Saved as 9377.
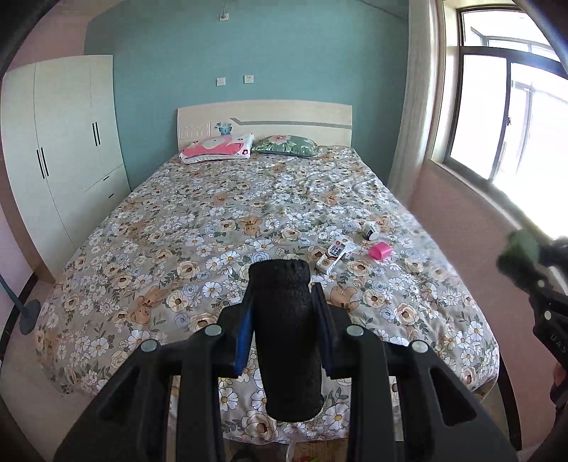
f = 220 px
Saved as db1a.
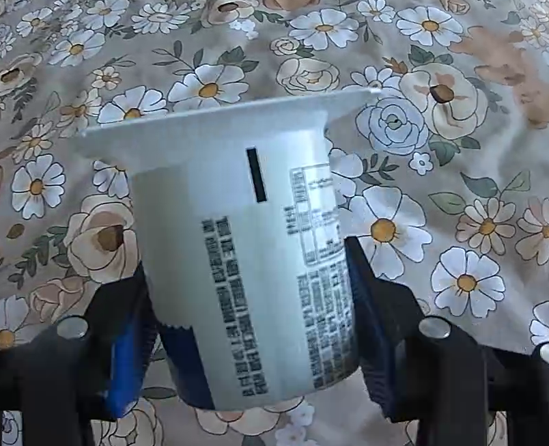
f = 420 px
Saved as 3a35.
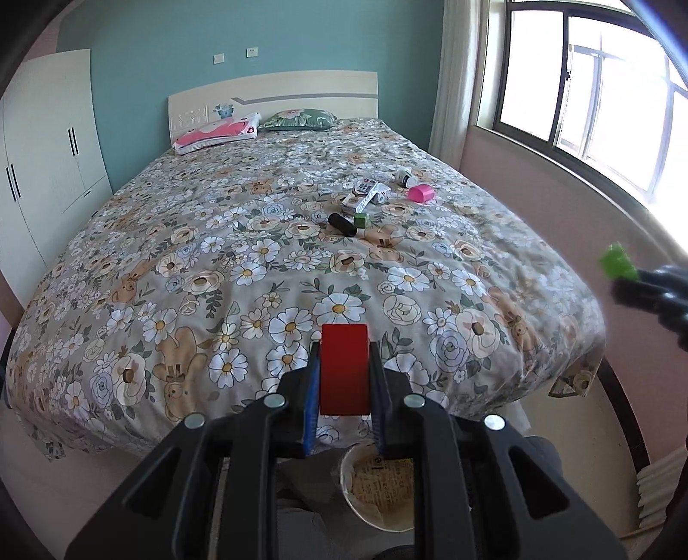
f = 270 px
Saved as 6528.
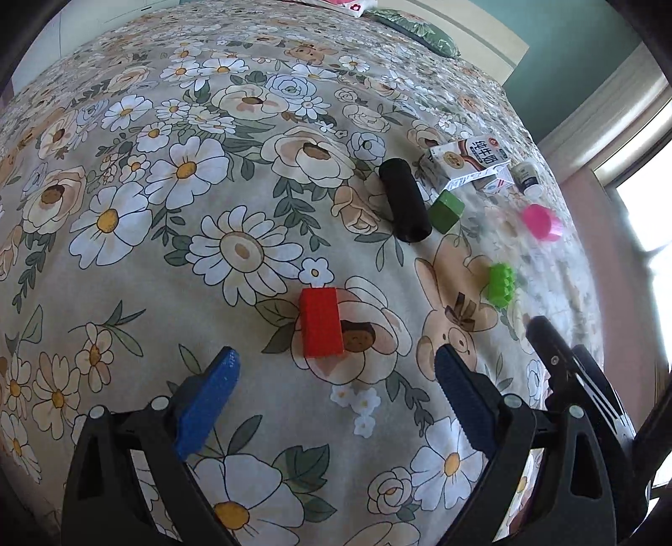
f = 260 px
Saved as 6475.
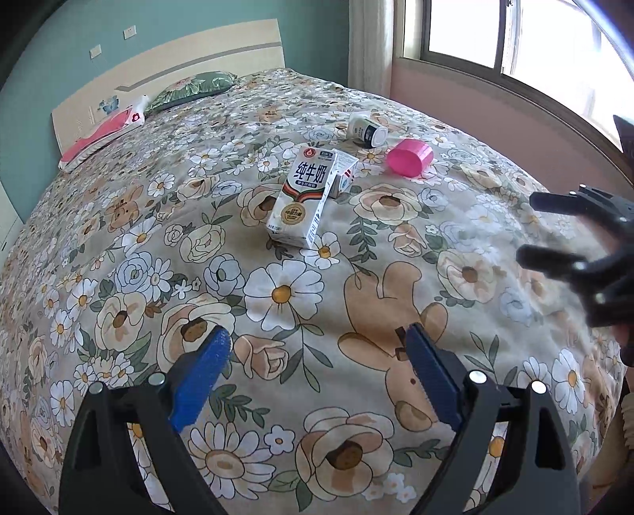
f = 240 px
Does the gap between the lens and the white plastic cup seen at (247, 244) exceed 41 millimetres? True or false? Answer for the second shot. True.
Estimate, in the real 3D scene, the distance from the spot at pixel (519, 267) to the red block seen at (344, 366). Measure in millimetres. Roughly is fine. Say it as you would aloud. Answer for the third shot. Six hundred twenty-eight millimetres.
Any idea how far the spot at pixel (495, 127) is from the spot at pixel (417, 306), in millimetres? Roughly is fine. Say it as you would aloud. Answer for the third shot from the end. One thousand nine hundred ninety-three millimetres.
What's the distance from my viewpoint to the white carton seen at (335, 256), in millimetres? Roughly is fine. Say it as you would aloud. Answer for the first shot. Seven hundred eighteen millimetres.
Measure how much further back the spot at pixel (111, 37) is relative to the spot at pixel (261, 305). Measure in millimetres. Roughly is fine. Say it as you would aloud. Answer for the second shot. Three hundred ninety-one millimetres.
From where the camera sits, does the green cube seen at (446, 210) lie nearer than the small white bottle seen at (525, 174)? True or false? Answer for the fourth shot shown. True.
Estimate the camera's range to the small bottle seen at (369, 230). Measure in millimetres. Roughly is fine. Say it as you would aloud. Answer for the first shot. Eight hundred fifty-six millimetres.
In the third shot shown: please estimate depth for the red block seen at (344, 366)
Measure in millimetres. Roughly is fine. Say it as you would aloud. One hundred five millimetres.
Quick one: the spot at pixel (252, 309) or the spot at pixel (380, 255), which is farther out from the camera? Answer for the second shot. The spot at pixel (380, 255).
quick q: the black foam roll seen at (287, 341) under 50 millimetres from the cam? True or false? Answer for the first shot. False.
